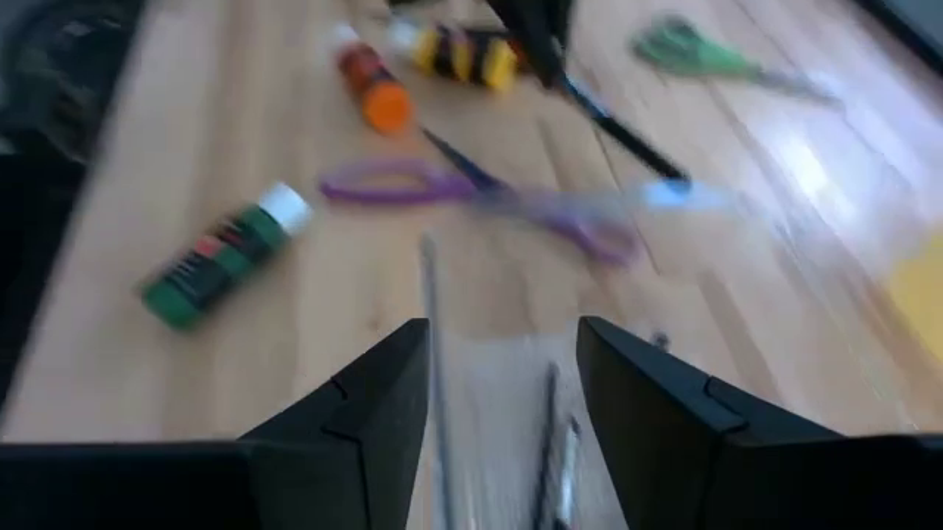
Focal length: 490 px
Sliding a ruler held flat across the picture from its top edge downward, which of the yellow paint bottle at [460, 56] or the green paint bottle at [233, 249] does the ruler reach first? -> the yellow paint bottle
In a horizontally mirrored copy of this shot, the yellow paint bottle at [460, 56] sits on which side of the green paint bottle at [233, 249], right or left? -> left
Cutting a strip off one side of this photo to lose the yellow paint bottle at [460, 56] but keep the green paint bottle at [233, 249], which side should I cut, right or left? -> right
